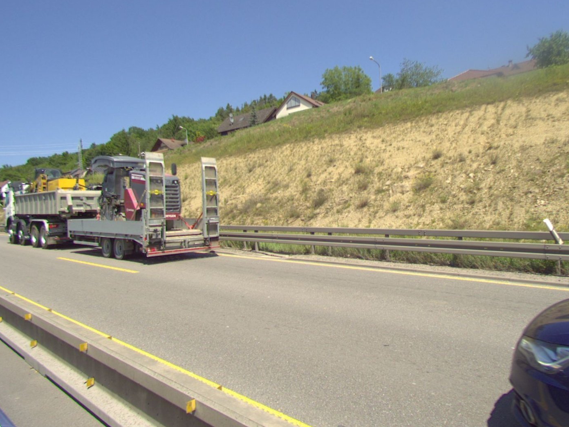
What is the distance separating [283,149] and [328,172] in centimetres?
813

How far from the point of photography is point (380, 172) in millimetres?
19136

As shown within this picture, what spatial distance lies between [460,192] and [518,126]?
16.9 ft

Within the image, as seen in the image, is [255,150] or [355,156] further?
[255,150]

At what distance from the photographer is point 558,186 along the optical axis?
1268 cm

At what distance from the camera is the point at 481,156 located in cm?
1658

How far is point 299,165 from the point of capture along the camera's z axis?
2492 centimetres

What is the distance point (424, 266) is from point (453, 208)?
5.63 m

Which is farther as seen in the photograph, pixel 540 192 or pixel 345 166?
pixel 345 166

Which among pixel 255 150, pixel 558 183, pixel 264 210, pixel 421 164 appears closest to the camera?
pixel 558 183

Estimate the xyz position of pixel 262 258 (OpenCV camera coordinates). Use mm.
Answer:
(-705, 1429, 13526)

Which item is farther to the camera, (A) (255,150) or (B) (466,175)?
(A) (255,150)

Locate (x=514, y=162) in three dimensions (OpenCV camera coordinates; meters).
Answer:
(8.75, -1.88, 14.95)

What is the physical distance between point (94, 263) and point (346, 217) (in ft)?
31.4

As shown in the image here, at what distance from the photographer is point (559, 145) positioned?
48.1 ft

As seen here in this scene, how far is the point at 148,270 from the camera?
11125 mm

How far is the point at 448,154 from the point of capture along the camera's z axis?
1786 centimetres

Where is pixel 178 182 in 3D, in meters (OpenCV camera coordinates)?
(-2.89, -0.83, 11.46)

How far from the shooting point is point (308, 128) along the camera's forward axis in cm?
3018

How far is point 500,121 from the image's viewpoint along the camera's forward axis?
60.1 ft

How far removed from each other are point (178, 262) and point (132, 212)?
2872mm

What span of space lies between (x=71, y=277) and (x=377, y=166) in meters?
14.4

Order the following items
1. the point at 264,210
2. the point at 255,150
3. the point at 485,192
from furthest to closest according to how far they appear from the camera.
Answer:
the point at 255,150
the point at 264,210
the point at 485,192
